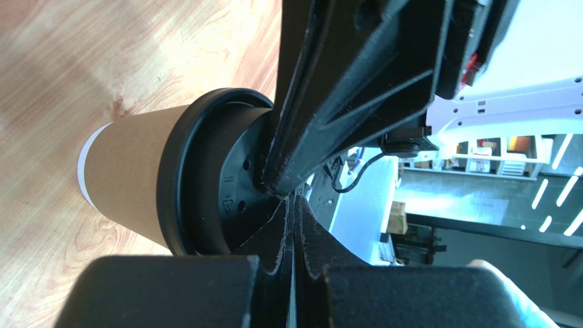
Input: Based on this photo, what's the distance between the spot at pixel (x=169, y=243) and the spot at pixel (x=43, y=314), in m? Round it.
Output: roughly 0.10 m
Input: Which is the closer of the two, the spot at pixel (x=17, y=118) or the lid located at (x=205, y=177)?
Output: The closer one is the lid located at (x=205, y=177).
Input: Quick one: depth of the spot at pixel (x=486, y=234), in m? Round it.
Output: I'd estimate 3.86 m.
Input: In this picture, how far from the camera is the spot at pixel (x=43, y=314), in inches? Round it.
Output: Somewhere near 6 in.
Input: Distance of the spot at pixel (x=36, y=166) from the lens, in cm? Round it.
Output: Approximately 14 cm.
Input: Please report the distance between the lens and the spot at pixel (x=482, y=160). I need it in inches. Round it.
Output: 158 in, roughly.
